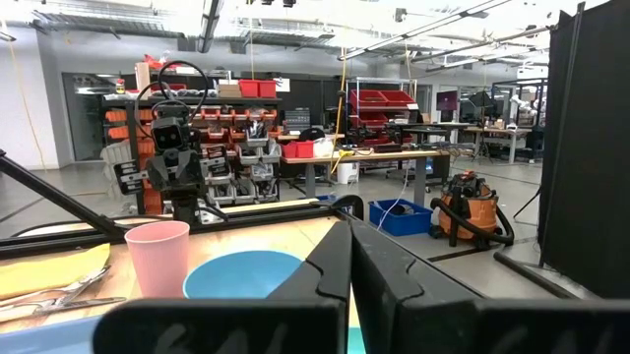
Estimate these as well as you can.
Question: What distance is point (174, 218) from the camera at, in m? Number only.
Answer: 0.71

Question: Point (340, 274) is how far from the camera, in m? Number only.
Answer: 0.07

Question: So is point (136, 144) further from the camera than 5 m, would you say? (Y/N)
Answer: N

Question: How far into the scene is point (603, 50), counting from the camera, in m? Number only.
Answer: 1.76

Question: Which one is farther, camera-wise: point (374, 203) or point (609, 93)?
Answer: point (374, 203)

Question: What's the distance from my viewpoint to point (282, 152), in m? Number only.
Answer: 2.33

